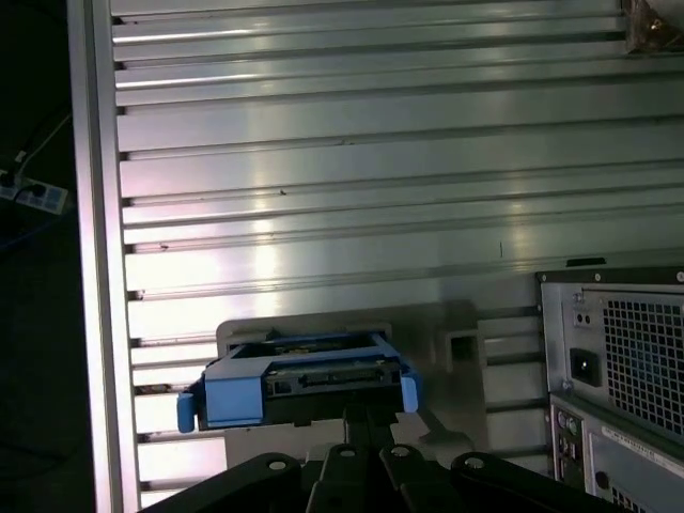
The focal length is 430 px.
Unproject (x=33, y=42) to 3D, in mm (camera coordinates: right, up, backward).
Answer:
(-874, 626, -1200)

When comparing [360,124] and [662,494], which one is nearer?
[662,494]

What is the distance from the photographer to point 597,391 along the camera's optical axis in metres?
0.309

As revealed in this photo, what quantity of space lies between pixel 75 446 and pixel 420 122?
50.36 inches

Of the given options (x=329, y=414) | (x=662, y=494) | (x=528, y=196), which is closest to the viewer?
(x=329, y=414)

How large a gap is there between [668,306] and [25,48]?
5.181ft

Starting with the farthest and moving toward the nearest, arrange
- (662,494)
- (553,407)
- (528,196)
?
(528,196)
(553,407)
(662,494)

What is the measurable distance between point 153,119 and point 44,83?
1.139 m

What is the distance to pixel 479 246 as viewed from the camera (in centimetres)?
36.8

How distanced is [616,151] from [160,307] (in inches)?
16.60

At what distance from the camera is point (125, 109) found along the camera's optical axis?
1.201 feet

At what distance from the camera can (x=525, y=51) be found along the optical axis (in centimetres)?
37.6

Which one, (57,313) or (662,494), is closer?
(662,494)

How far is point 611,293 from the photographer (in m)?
0.287

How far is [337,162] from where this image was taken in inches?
14.47

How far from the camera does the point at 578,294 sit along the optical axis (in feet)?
1.065

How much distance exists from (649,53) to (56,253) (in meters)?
1.332

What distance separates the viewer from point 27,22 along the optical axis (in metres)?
1.202

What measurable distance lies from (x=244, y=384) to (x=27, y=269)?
1.257 metres

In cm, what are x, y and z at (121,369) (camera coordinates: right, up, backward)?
(-18.4, -9.1, -35.5)

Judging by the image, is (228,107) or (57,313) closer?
(228,107)

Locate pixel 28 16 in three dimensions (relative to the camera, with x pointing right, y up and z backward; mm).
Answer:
(-891, 701, -1204)

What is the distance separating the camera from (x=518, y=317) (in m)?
0.366
